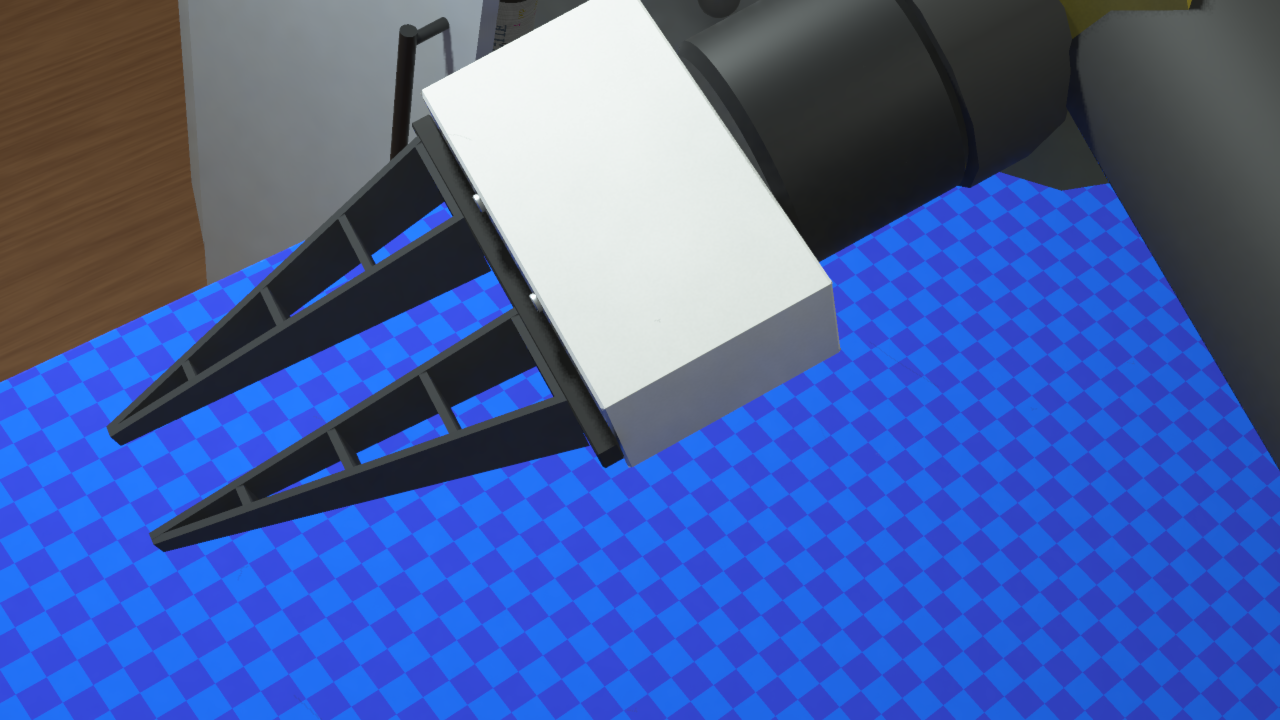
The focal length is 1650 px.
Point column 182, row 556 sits sixty-four centimetres from the camera.
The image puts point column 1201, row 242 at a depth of thirty-seven centimetres.
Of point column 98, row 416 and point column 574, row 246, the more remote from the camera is point column 98, row 416.
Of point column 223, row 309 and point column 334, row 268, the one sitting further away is point column 223, row 309.
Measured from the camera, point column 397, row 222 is forty-five centimetres away.
